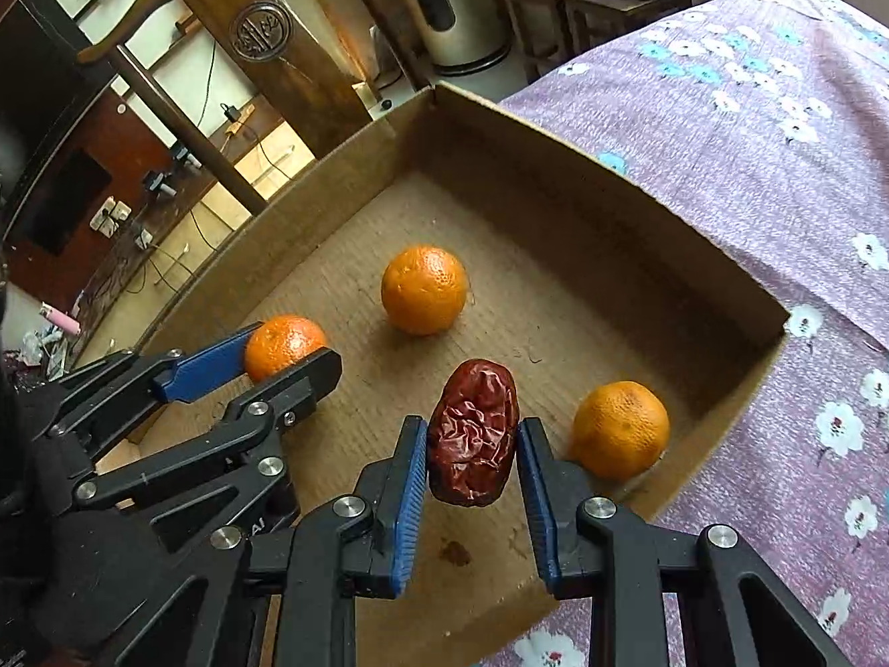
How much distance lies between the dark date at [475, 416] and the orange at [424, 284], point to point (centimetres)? 6 centimetres
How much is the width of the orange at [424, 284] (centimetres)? 3 centimetres
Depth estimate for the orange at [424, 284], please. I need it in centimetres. 15 centimetres
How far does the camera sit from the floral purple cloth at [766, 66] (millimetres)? 201 millimetres
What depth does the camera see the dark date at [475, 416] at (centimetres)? 11 centimetres
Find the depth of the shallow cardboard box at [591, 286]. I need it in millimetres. 166 millimetres
